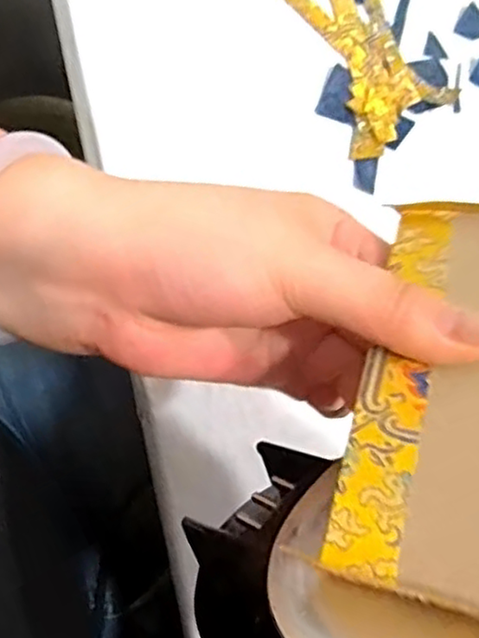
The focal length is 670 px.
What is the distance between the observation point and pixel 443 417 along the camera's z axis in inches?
8.10

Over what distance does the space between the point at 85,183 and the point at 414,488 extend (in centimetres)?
14.4

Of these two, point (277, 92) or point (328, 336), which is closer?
point (328, 336)

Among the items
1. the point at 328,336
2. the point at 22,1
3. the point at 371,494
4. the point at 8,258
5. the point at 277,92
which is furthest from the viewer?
the point at 22,1

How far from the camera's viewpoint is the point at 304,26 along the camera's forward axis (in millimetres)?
435

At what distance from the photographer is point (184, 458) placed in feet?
1.21

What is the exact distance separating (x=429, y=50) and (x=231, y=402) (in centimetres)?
25.5

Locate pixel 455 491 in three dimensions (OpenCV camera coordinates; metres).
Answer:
(0.059, 0.048, 0.194)

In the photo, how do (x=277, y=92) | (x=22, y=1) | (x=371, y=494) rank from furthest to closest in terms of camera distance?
(x=22, y=1), (x=277, y=92), (x=371, y=494)

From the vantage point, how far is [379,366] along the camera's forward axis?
21.8cm

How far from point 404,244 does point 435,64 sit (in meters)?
0.25

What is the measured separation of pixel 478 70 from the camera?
44.1cm

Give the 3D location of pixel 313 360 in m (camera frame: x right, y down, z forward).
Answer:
(0.028, 0.016, 0.264)

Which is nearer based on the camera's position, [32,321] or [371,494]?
[371,494]

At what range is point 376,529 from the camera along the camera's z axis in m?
0.19

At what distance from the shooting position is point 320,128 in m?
0.42

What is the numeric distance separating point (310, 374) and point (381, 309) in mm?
66

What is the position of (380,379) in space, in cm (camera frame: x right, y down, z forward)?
(4.3, 1.9, 21.6)

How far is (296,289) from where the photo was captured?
0.694ft

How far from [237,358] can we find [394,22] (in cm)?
29.0

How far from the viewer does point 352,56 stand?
1.421ft

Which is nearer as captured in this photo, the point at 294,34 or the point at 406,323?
the point at 406,323

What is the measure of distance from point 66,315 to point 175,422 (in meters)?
0.15
